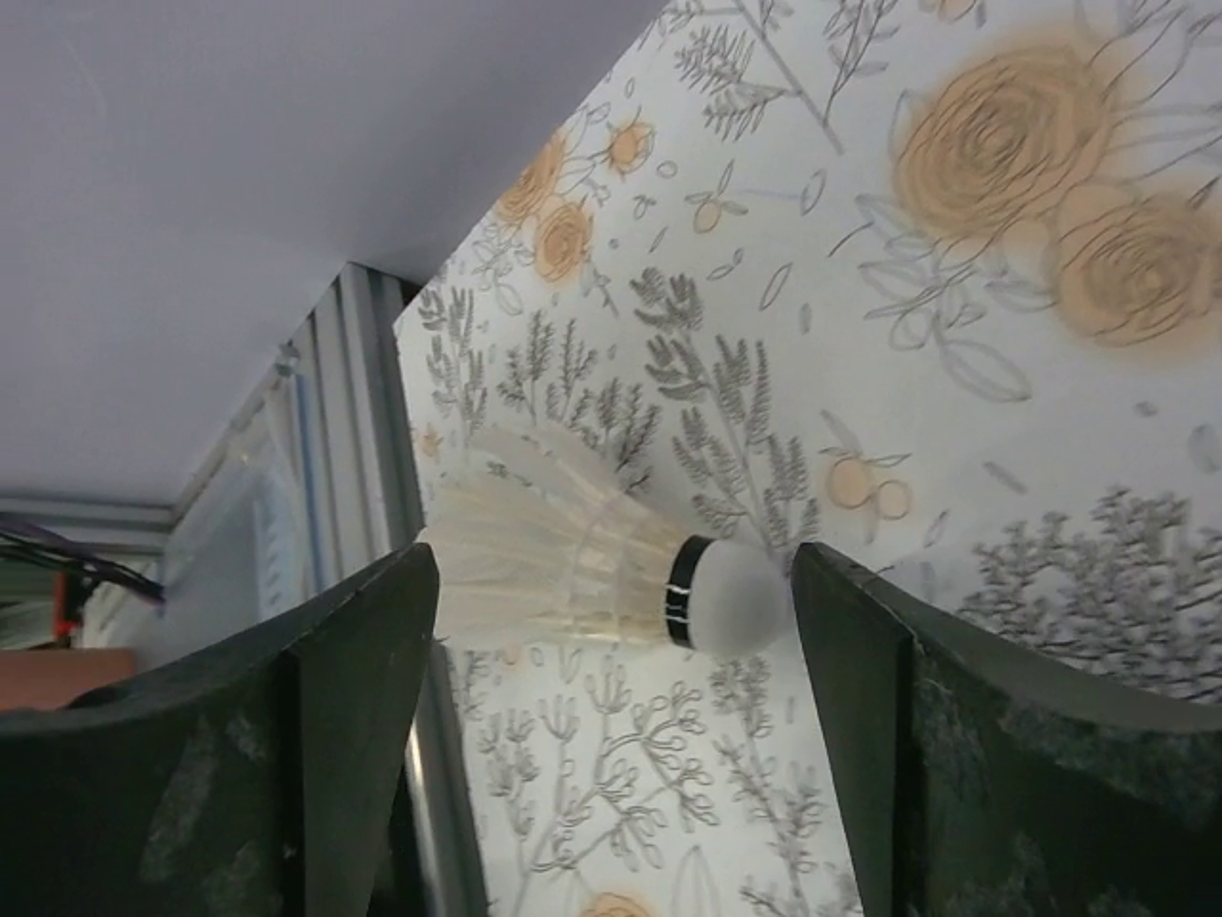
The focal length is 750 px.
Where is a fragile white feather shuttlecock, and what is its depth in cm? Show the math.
Location: (545, 553)
Opposite edges: (427, 528), (762, 551)
Size in the image = sqrt((762 - 427)^2 + (551 - 528)^2) = 336 px
Actual size: about 8.0 cm
Depth = focal length * actual size / size in the image = 750 * 8.0 / 336 = 17.9 cm
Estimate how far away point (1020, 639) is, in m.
0.14
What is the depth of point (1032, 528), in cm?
14.1
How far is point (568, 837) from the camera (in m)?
0.22
